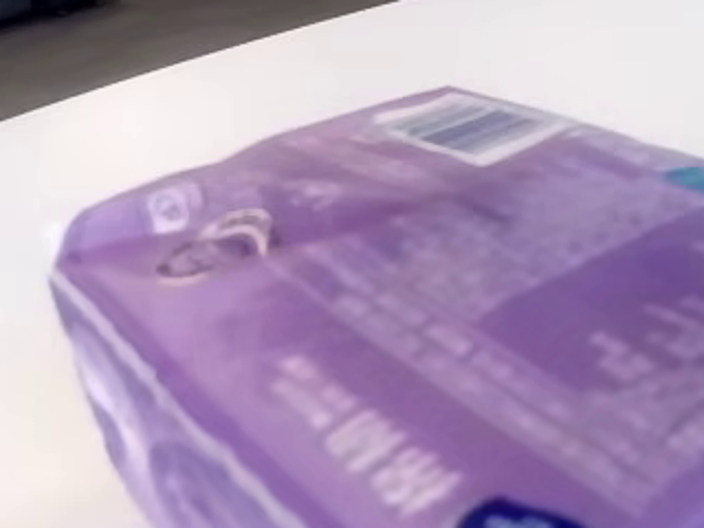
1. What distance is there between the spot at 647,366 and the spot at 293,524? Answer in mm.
Roughly 40 millimeters.
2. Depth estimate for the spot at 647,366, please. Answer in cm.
9.1 centimeters from the camera.
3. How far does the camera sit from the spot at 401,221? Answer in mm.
It's 124 millimeters away.
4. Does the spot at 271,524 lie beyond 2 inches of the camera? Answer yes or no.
yes
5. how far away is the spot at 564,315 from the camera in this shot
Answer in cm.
Approximately 10.0 centimeters.
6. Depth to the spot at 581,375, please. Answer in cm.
9.1 centimeters or so.
